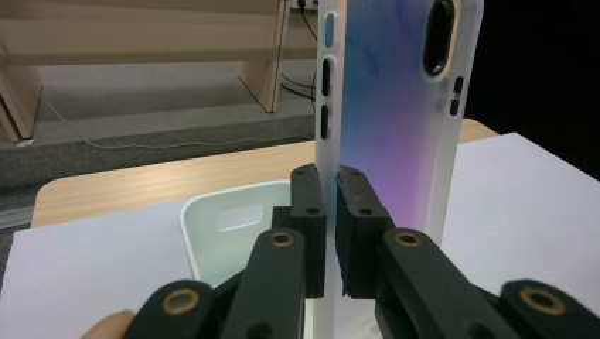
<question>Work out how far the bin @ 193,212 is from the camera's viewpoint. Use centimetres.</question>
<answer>22.2 cm.</answer>
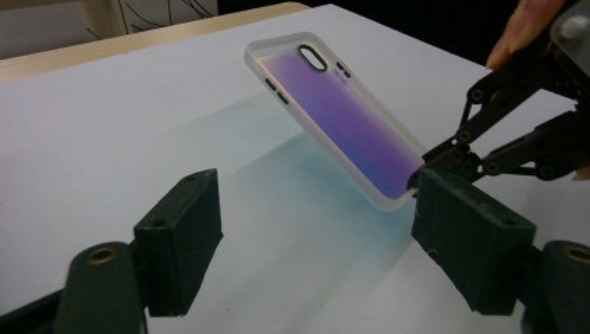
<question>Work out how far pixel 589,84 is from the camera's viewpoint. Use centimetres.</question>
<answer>12.4 cm.</answer>
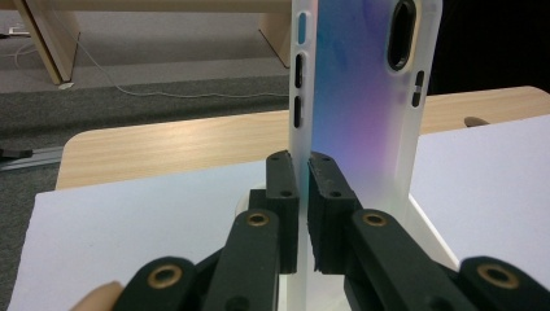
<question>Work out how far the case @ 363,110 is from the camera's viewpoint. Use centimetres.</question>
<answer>16.0 cm.</answer>
